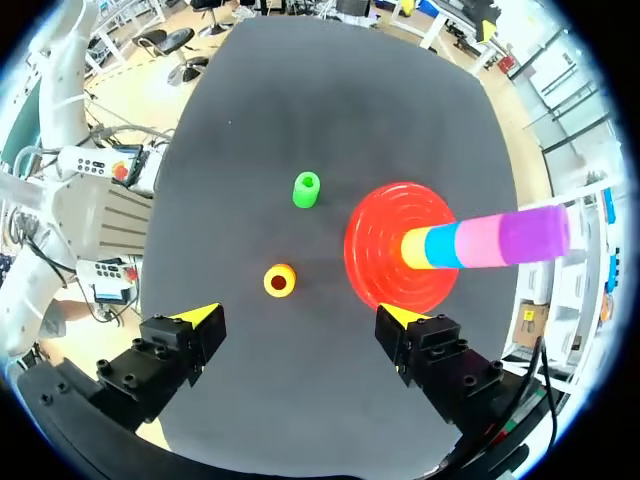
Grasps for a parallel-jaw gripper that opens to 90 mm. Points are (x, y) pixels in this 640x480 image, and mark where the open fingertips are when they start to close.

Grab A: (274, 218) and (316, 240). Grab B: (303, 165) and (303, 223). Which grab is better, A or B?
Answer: B

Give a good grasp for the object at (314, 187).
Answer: [[285, 190], [326, 195]]

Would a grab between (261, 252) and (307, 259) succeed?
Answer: No

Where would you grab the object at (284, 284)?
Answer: [[262, 265], [300, 292]]

